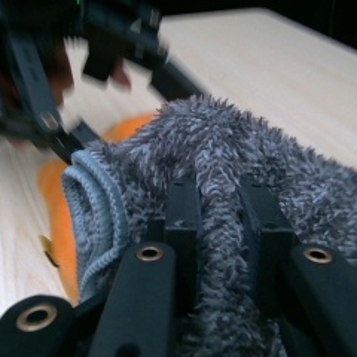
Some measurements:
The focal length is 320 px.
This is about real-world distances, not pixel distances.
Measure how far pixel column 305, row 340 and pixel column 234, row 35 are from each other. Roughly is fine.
~22 inches
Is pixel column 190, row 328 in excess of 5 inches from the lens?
no
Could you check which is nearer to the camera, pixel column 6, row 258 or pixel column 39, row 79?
pixel column 39, row 79
